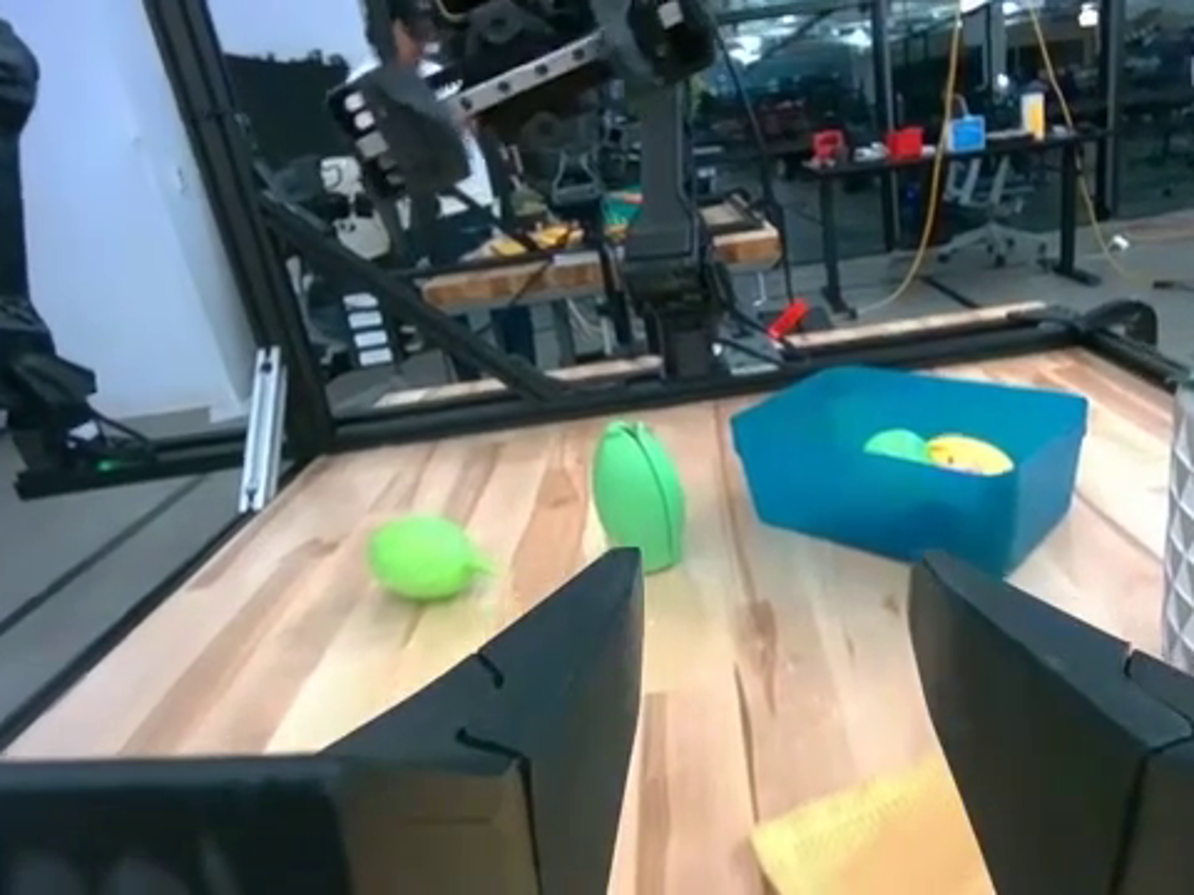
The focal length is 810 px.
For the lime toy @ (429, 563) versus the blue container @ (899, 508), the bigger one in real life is the blue container.
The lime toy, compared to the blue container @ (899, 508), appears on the left side in the image.
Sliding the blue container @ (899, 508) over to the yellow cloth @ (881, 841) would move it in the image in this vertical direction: down.
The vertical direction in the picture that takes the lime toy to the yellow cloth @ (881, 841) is down.
